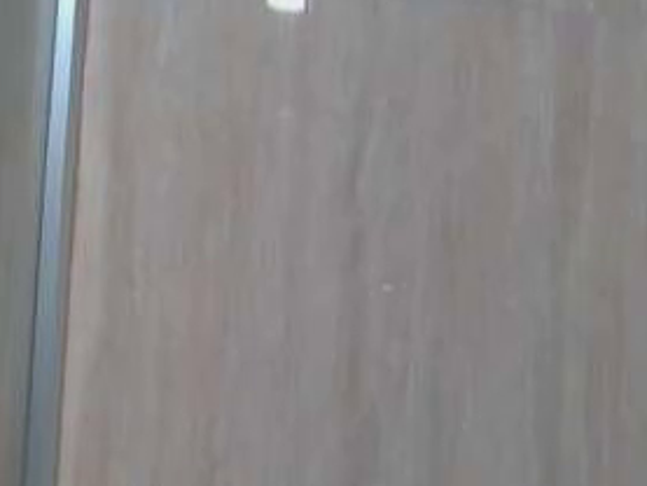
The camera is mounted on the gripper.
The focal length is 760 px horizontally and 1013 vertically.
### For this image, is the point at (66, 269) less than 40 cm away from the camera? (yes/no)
no

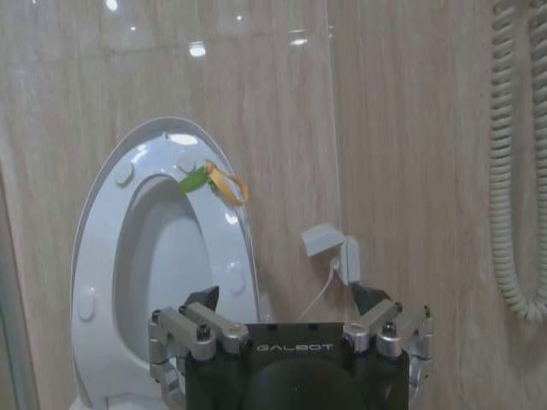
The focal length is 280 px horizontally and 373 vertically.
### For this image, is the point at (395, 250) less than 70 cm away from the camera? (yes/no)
yes

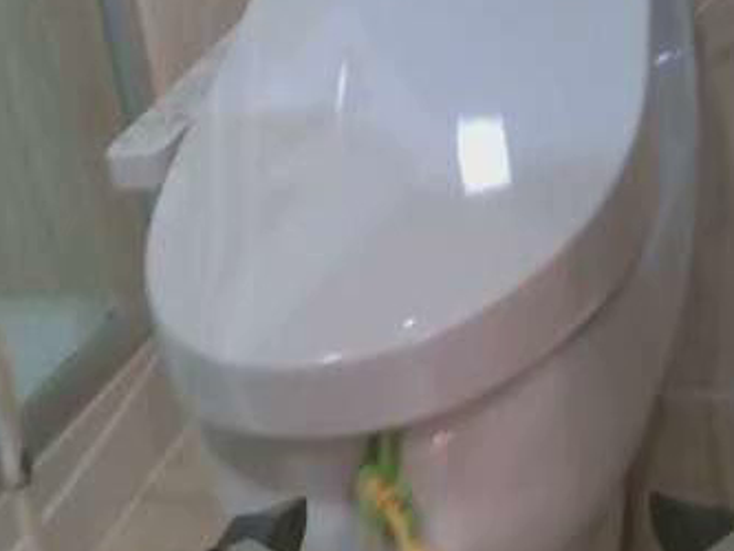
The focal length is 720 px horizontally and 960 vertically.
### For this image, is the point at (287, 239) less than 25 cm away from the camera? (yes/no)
no

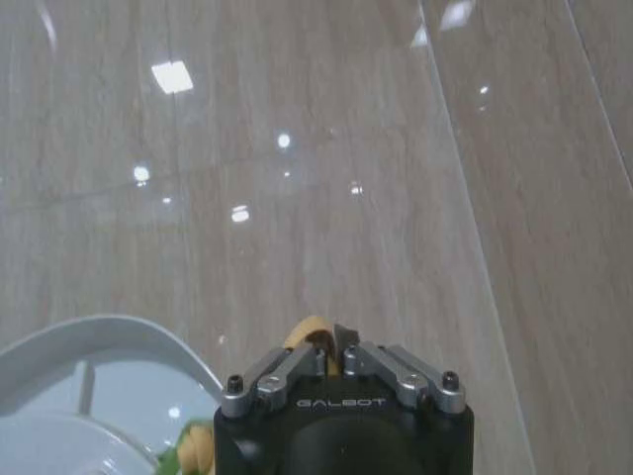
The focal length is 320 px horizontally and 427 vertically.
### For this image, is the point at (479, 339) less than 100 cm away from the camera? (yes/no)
yes

